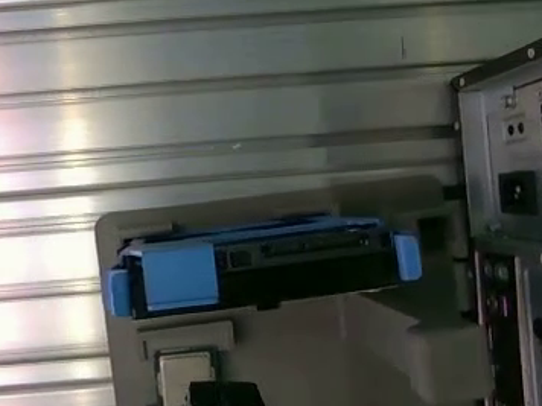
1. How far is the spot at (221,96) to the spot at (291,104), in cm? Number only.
4.5
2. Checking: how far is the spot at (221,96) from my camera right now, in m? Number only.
0.381
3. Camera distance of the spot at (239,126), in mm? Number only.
383
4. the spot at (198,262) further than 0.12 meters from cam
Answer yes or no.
yes
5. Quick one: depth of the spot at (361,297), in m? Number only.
0.346
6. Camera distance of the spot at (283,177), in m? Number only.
0.387
